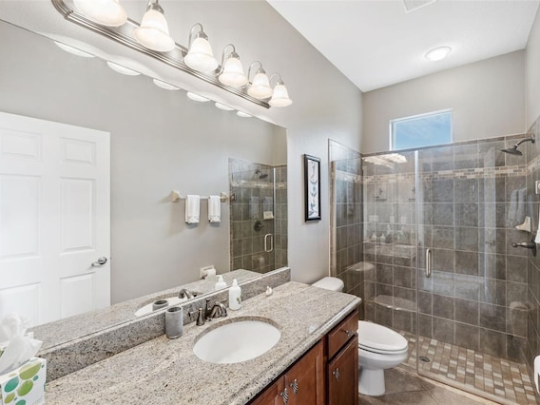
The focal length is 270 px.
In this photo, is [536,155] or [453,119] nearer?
[536,155]

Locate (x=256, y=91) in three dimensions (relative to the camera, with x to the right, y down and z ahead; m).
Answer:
(-0.09, -0.69, 1.67)

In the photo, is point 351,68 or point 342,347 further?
point 351,68

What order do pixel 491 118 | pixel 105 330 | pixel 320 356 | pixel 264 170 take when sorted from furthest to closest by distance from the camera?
pixel 491 118 > pixel 264 170 > pixel 320 356 > pixel 105 330

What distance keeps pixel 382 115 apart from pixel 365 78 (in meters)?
0.52

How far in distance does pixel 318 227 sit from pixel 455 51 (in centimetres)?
210

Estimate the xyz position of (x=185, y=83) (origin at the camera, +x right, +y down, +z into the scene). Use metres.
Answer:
(-0.43, -0.61, 1.36)

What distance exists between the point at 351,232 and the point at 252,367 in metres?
2.25

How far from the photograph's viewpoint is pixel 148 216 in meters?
1.21

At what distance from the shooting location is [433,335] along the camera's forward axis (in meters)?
2.74

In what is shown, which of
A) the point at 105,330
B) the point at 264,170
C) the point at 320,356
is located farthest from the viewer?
the point at 264,170

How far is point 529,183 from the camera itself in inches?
88.9

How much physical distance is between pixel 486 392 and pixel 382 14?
2959 millimetres

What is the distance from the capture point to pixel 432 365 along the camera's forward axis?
92.6 inches

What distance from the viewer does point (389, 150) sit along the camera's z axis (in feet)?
10.7

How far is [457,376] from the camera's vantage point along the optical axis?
2.21 meters

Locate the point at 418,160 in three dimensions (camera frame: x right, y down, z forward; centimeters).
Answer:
(154, -44, 278)

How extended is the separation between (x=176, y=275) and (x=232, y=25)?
1.50 m

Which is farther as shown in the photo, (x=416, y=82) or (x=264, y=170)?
(x=416, y=82)

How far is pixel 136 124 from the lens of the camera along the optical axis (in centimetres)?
116

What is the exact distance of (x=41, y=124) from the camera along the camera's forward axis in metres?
0.90

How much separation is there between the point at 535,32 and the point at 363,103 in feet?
5.33

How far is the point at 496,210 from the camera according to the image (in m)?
2.48
